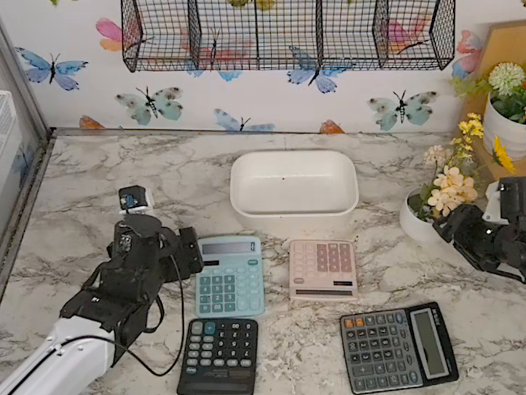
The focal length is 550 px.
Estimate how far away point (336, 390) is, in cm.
87.4
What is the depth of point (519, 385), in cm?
87.8
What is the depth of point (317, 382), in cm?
88.1
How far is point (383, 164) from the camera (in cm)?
118.0
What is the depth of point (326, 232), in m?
1.066
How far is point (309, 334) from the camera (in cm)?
93.3
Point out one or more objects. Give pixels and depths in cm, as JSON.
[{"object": "black calculator dark keys", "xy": [217, 357], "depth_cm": 88.2}]
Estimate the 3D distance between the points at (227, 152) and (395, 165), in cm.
36.5
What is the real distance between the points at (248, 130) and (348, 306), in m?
0.488
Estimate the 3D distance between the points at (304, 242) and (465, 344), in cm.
33.2
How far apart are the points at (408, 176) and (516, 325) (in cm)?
36.5
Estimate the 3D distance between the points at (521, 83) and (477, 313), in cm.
42.3
